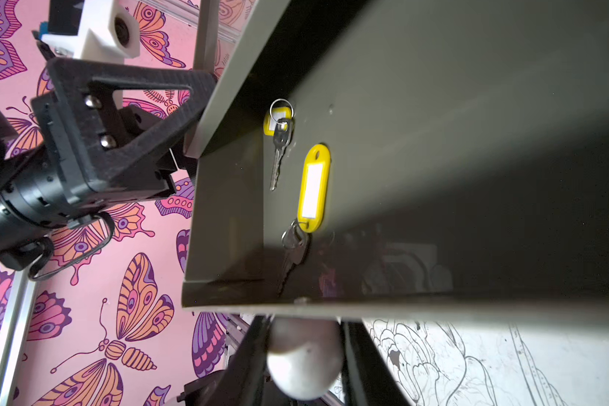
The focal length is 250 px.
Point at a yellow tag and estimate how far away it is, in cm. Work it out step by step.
Pixel: (314, 187)
Edge pixels: (308, 232), (320, 144)
Size in the image = √((320 - 308)² + (232 - 144)²) = 89 px
True size ≈ 4.8 cm
Distance from the camera = focal length × true size / size in the image = 250 × 4.8 / 89 = 13.5 cm
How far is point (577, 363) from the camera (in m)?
0.155
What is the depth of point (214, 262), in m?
0.169
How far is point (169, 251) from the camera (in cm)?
58.9
